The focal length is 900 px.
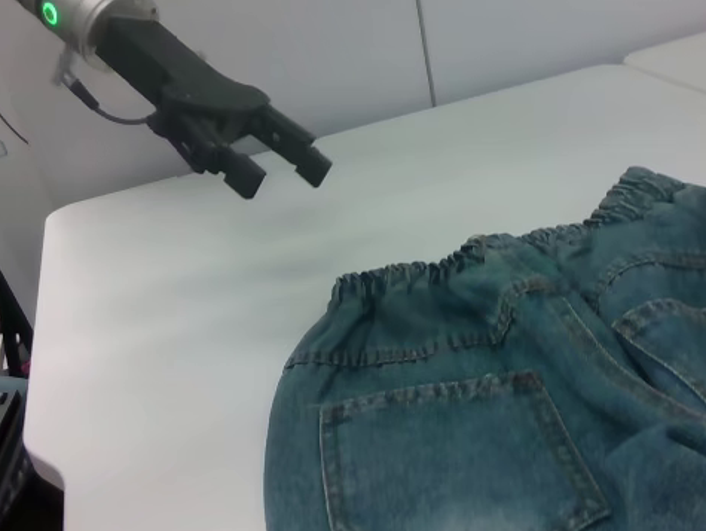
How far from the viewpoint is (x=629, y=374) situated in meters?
0.443

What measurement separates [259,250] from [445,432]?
281 millimetres

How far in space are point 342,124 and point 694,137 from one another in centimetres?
35.1

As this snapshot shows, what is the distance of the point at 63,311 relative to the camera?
2.172ft

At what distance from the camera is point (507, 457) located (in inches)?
16.62

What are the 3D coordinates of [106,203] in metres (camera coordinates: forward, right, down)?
(0.854, -0.231, -0.059)

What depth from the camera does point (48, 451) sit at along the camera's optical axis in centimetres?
50.7

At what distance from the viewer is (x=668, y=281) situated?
506 millimetres

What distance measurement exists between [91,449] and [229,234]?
0.263m

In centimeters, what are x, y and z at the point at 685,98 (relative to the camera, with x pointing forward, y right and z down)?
(78.2, 29.1, -14.6)

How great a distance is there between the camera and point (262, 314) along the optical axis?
0.591 m

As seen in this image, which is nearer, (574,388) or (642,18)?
(574,388)

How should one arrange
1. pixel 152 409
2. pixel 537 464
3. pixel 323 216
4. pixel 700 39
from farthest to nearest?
pixel 700 39
pixel 323 216
pixel 152 409
pixel 537 464

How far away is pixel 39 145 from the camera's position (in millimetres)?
866

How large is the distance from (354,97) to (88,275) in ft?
1.087

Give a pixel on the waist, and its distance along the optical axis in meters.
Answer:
(486, 256), 0.549 meters

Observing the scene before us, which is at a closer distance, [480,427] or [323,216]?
[480,427]

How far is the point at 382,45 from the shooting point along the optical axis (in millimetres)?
878
